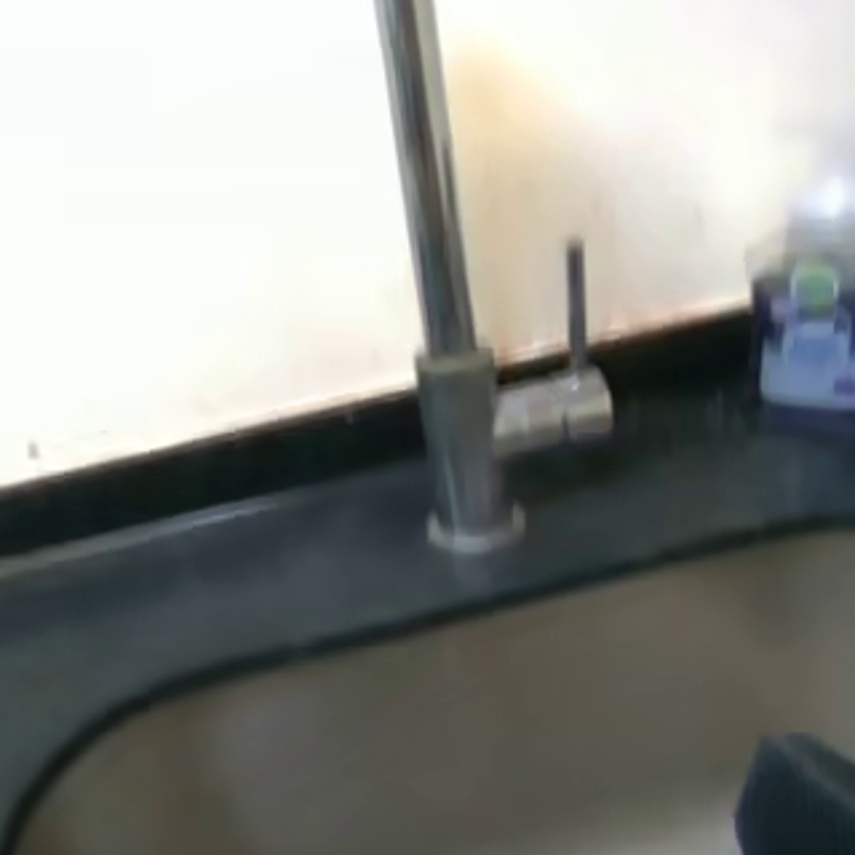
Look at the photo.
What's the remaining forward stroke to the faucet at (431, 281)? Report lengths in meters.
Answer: Looks like 0.295m.
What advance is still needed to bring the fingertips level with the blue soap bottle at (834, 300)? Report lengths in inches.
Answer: 13.0in forward.
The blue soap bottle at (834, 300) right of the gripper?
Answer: Yes
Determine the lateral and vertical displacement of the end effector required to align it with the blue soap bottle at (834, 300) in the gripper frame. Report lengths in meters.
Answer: It's 0.238m to the right and 0.055m down in the gripper's frame.
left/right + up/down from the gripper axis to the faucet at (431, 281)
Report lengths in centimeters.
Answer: Aligning the claw with the faucet at (431, 281) in the end effector's frame takes 4.3cm to the right and 3.7cm down.
